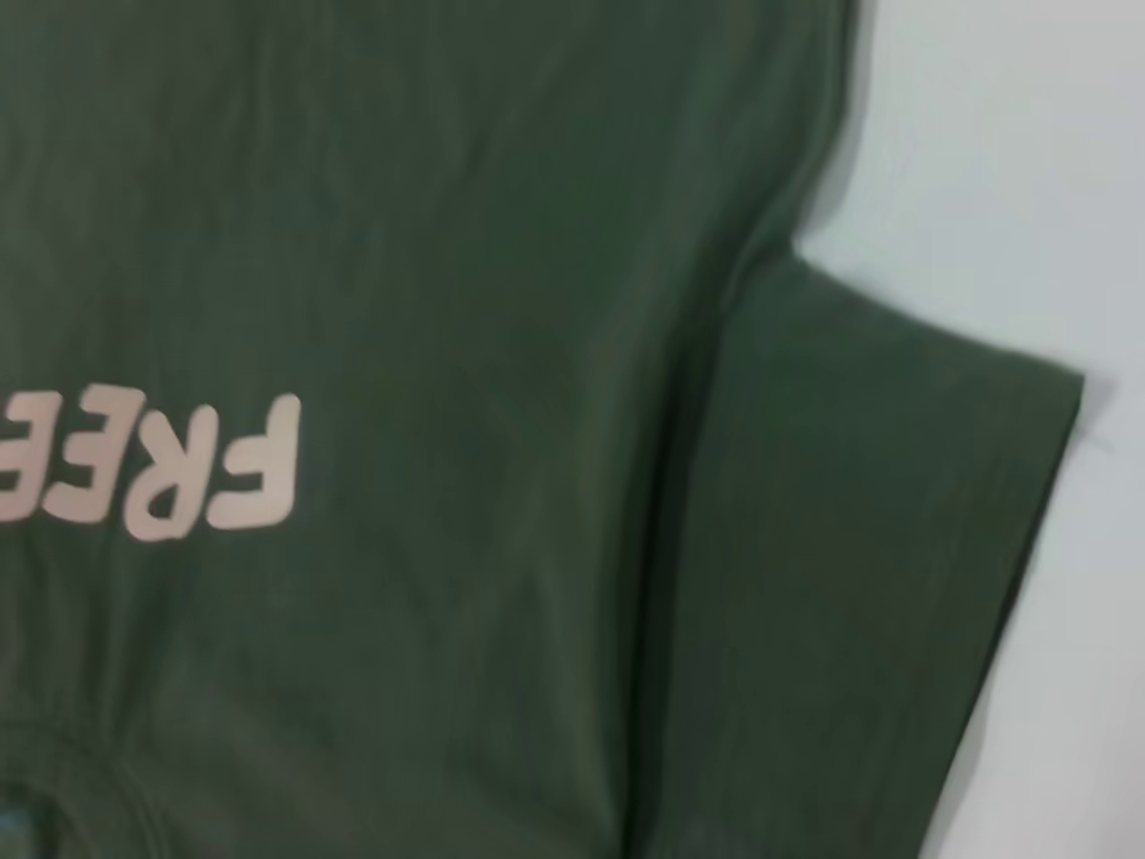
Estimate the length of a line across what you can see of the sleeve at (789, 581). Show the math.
Actual size ≈ 9.0 cm
Edges: (672, 542), (996, 651)
Size in pixels = √((996 − 672)² + (651 − 542)²) = 342 px
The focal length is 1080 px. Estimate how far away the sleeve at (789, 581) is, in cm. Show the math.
Distance = focal length × actual size ÷ size in pixels = 1080 × 9.0 ÷ 342 = 28.4 cm
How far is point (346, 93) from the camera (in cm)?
43.7
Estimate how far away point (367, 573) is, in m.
0.35
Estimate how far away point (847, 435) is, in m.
0.30
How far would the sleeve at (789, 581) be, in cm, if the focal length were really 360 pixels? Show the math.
Distance = focal length × actual size ÷ size in pixels = 360 × 9.0 ÷ 342 = 9.5 cm
